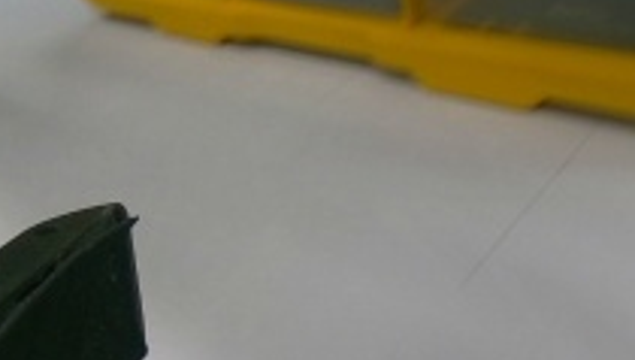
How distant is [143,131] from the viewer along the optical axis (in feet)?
1.039

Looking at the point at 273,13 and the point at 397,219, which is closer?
the point at 397,219

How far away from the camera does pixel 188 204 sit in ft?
0.852

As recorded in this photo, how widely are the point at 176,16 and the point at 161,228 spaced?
0.179 meters

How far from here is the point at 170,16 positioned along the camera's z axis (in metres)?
0.394

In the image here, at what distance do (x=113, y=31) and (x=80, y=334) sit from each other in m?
0.380

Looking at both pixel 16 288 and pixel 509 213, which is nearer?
pixel 16 288

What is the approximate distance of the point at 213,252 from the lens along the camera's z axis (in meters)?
0.233

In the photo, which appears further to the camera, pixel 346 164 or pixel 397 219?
pixel 346 164

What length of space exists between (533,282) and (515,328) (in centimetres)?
1.8

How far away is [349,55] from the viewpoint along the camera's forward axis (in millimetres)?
329

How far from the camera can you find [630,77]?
0.216m

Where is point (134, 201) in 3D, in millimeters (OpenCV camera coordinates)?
(-71, 9, 271)

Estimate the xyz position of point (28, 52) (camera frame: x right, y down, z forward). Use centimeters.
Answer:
(-17.5, -7.7, 43.2)

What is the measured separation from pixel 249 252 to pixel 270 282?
0.019 metres

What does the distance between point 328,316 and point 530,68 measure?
12.2 cm

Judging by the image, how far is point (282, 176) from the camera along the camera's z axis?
10.24 inches

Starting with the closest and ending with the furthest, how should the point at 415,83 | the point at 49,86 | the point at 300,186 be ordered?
the point at 300,186
the point at 415,83
the point at 49,86

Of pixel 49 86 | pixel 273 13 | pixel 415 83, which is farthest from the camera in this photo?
pixel 49 86

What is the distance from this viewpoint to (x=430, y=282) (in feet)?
0.640

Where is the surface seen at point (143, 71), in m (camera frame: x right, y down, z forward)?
(-0.092, -0.058, 0.373)

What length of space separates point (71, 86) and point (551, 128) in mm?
262

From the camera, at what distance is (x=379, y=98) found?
291mm
